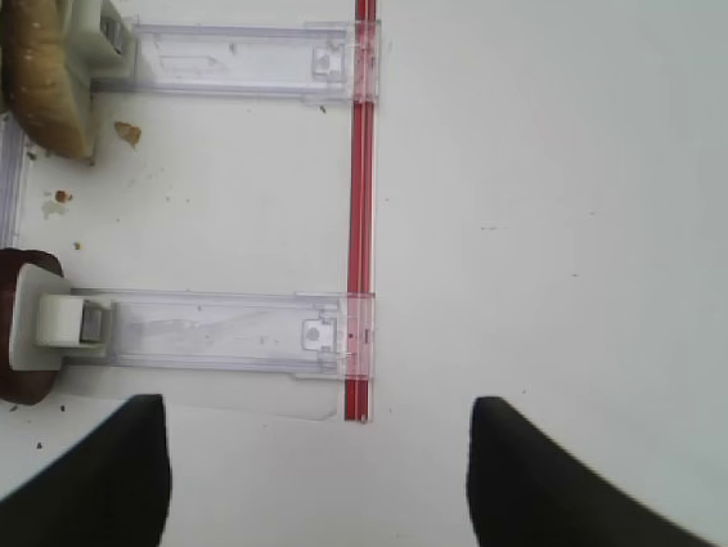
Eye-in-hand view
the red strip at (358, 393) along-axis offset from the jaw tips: 13.9 cm
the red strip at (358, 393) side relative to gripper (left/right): right
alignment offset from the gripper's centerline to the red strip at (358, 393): 1.8 cm to the right, 7.8 cm down
